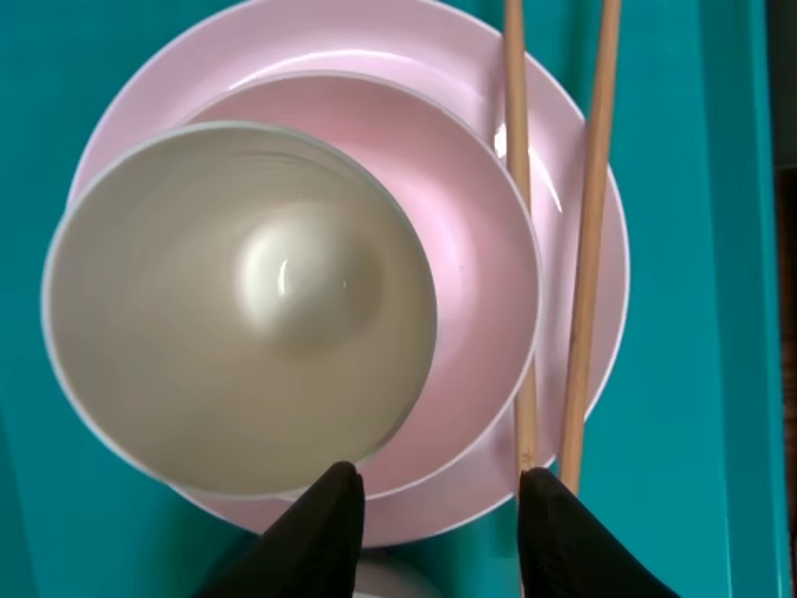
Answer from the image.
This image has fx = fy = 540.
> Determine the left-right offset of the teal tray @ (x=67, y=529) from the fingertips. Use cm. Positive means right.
-14.1
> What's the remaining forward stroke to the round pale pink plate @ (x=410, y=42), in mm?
125
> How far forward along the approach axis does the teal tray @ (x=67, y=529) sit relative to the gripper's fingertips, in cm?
7.2
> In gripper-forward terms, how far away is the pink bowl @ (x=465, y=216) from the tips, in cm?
11.3
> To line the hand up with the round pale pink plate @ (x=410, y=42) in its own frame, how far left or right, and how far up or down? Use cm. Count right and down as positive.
[-1.0, -7.1]
